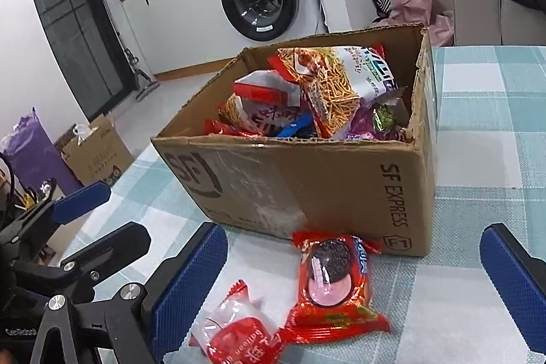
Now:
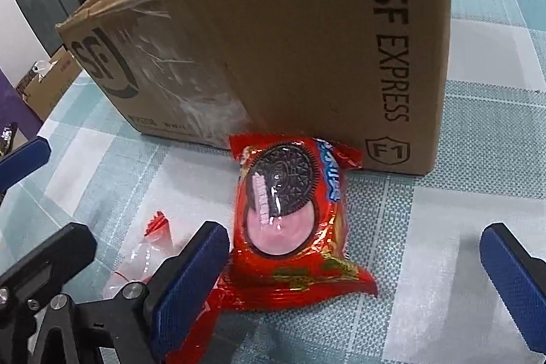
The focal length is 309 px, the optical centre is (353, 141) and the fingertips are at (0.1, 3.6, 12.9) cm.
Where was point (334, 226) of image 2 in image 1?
[363, 289]
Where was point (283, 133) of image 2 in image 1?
[330, 231]
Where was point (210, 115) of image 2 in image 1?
[278, 218]
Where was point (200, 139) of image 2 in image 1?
[266, 231]
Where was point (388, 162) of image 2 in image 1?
[398, 249]
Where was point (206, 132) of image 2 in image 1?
[273, 227]
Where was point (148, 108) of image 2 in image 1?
[227, 207]
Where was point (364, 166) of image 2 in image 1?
[383, 252]
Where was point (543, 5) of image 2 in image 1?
[531, 104]
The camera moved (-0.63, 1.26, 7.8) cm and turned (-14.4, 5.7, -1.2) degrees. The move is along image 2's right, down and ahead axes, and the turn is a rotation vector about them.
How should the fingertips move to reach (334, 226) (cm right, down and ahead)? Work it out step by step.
Same point in image 1: (363, 289)
Lens distortion: too large to triangulate
Estimated depth: about 11.0 cm
Right of the camera = (x - centre x) * depth / focal length = (334 - 353) * 11.0 / 309 = -0.7 cm
Down from the camera = (y - centre y) * depth / focal length = (226 - 141) * 11.0 / 309 = 3.0 cm
From the fingertips = (right, down, depth) - fingertips = (-0.7, 3.0, 11.0) - (0.1, 3.6, 12.9) = (-0.8, -0.6, -1.9) cm
Between the fingers? yes
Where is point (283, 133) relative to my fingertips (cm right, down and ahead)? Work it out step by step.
Same point in image 1: (330, 231)
Lens distortion: too large to triangulate
Estimated depth: about 13.6 cm
Right of the camera = (x - centre x) * depth / focal length = (283 - 353) * 13.6 / 309 = -3.1 cm
Down from the camera = (y - centre y) * depth / focal length = (133 - 141) * 13.6 / 309 = -0.4 cm
From the fingertips = (right, down, depth) - fingertips = (-3.1, -0.4, 13.6) - (0.1, 3.6, 12.9) = (-3.2, -4.0, 0.7) cm
Between the fingers? no
